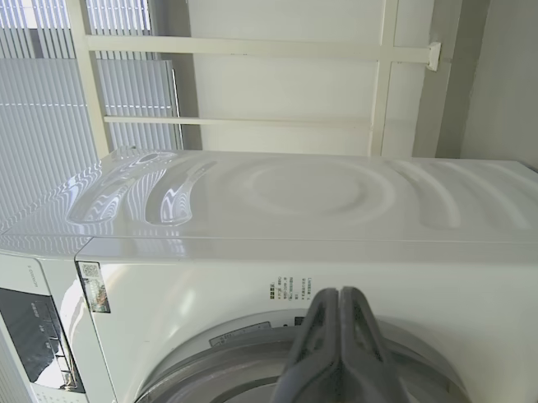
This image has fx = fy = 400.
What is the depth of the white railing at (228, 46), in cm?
100.7
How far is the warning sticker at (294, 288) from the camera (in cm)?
43.7
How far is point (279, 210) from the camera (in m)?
0.54
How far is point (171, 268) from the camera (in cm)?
43.0
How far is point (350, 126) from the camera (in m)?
1.17
